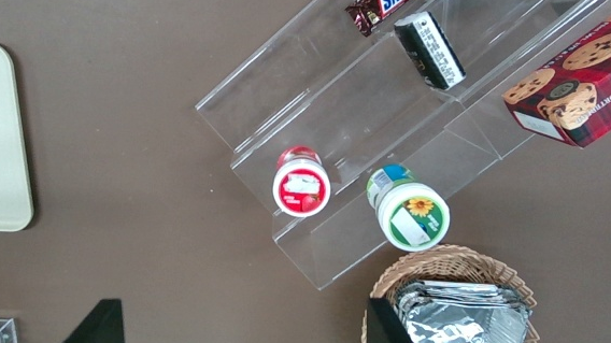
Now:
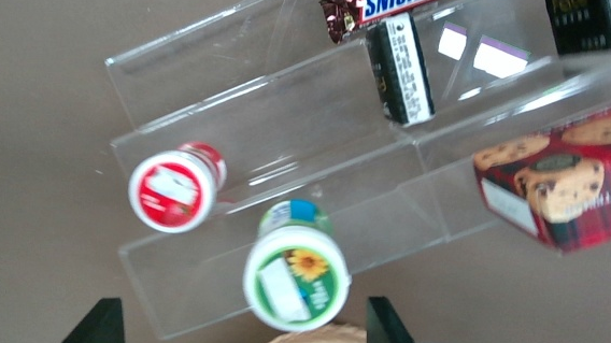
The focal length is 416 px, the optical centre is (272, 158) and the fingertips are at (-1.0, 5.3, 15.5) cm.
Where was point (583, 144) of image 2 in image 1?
[578, 68]
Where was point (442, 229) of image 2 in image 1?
[495, 153]
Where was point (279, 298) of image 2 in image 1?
[408, 232]
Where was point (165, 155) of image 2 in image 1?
[289, 165]
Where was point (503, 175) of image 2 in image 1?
[529, 106]
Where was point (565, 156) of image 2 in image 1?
[567, 84]
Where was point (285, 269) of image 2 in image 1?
[407, 213]
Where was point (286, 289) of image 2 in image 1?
[411, 225]
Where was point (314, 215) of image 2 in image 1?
[403, 172]
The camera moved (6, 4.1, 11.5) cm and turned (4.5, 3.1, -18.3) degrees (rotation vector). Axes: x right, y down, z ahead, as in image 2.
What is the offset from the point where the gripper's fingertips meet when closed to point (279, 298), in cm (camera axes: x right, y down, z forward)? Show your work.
Match in image 1: (408, 232)
Lens distortion: small
Corrected for the turn = (408, 232) rotated by (-4.5, -3.1, 18.3) degrees = (351, 300)
Parallax in x = 351 - 279 = 72 px
Pixels from centre = 351 - 272 = 79 px
Depth = (focal length * move right - pixels from centre * move ahead) / parallax = (416 * 6 - 79 * 11.5) / 72 = (2496 - 908.5) / 72 = 1587.5 / 72 = 22.0 cm
Right of the camera = (x - centre x) * depth / focal length = (279 - 272) * 22.0 / 416 = 0.4 cm
Down from the camera = (y - centre y) * depth / focal length = (298 - 158) * 22.0 / 416 = 7.4 cm
From the fingertips = (right, down, depth) - fingertips = (0.4, 7.4, 22.0) - (-1.0, 5.3, 15.5) = (1.4, 2.1, 6.5) cm
Between the fingers? no
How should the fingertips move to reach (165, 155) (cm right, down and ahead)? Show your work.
Match in image 1: (289, 165)
Lens distortion: small
Corrected for the turn = (289, 165) rotated by (-4.5, -3.1, 18.3) degrees = (259, 199)
Parallax in x = 259 - 165 = 94 px
Pixels from centre = 259 - 272 = -13 px
Depth = (focal length * move right - pixels from centre * move ahead) / parallax = (416 * 6 - (-13) * 11.5) / 94 = (2496 - (-149.5)) / 94 = 2645.5 / 94 = 28.1 cm
Right of the camera = (x - centre x) * depth / focal length = (165 - 272) * 28.1 / 416 = -7.2 cm
Down from the camera = (y - centre y) * depth / focal length = (155 - 158) * 28.1 / 416 = -0.2 cm
From the fingertips = (right, down, depth) - fingertips = (-7.2, -0.2, 28.1) - (-1.0, 5.3, 15.5) = (-6.2, -5.5, 12.6) cm
Between the fingers? no
